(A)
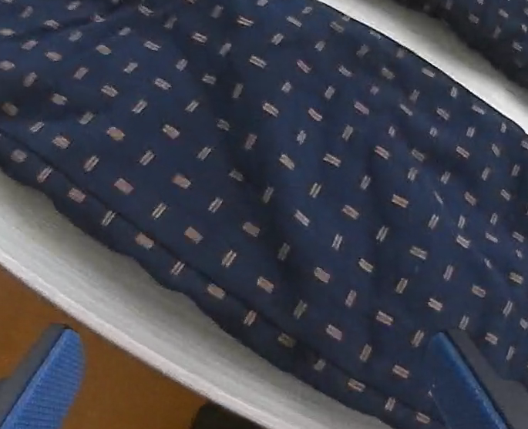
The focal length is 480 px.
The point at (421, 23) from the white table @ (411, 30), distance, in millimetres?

The vector from the point at (421, 23) to the white table @ (411, 30) has a length of 10 mm.

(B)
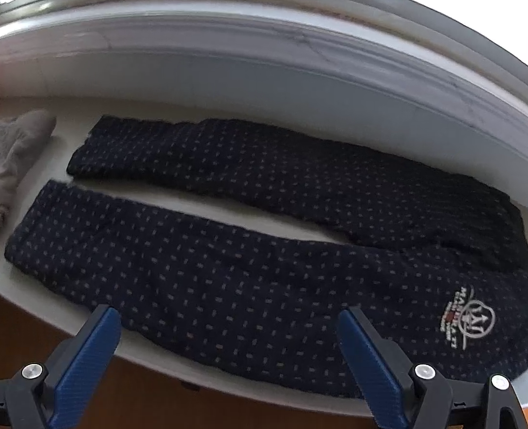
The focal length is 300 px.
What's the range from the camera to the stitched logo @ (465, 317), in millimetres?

Measured from the camera, the stitched logo @ (465, 317) is 303 mm away.

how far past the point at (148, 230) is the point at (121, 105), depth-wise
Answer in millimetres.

The depth of the point at (121, 105) minus the depth of the point at (148, 230) comes out to 181 mm.

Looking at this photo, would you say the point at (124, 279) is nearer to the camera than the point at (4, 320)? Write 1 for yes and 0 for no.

1

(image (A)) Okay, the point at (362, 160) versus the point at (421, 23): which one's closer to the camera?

Of the point at (362, 160) and the point at (421, 23), the camera is closer to the point at (362, 160).

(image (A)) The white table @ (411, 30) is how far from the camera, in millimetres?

From the lens, the white table @ (411, 30) is about 249 mm away.

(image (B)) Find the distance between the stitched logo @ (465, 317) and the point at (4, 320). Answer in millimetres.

The stitched logo @ (465, 317) and the point at (4, 320) are 1534 mm apart.

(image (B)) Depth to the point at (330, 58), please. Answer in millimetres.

Along the camera's viewing axis, the point at (330, 58) is 398 mm out.

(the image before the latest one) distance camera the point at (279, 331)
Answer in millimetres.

The scene depth at the point at (279, 331) is 174 mm.

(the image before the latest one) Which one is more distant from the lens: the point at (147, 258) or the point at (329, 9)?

Seen from the camera, of the point at (147, 258) and the point at (329, 9) the further one is the point at (329, 9).

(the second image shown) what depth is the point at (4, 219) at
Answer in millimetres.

The point at (4, 219) has a depth from the camera of 332 mm.

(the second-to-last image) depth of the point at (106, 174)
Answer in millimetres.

The camera sees the point at (106, 174) at a depth of 178 mm.

